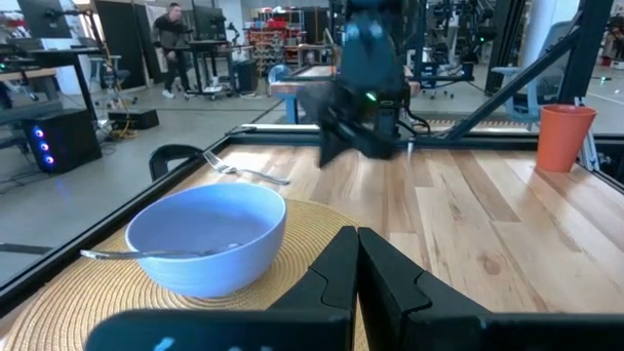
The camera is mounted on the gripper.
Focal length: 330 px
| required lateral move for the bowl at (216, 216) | Left |
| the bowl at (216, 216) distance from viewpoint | 414 millimeters |
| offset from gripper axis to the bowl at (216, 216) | Left 155 millimeters and down 118 millimeters |
